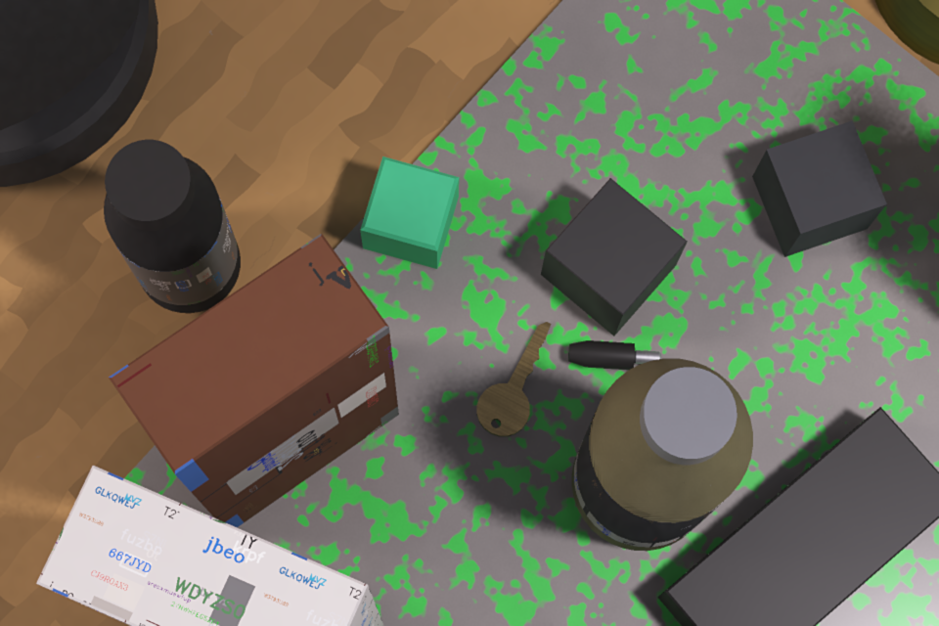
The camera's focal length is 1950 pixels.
From this vantage point, how far off is the block @ (410, 212)? I need it in centimeters. A rough figure will do. Write numbers in words.
Seventy-seven centimetres
What's the distance to the key @ (511, 393) from the camera position? I need it in centimeters. A rough figure will do. Write numbers in words.
Seventy-eight centimetres
Check whether the distance from the camera to the bottle @ (170, 227) is below 40 centimetres. Return a boolean.
False
Can you estimate how far the plug @ (608, 354) is from the point at (477, 412)? I need it in centimeters. A rough figure will do. Write numbers in words.
Six centimetres
Find the distance between the plug @ (608, 354) and the camera. I need it in centimeters. A rough figure will do. Write numbers in words.
Seventy-eight centimetres
Between the block @ (410, 212) and the bottle @ (170, 227), what's the distance? I need it in centimeters. A rough figure will do. Write numbers in words.
Eleven centimetres
Tell me whether the point at (477, 412) is closer to the camera than the point at (627, 451). Return a boolean.
False
Guess how far the point at (229, 561) is from the lens. I need it in centimeters. A rough figure will do. Write numbers in words.
Fifty-nine centimetres
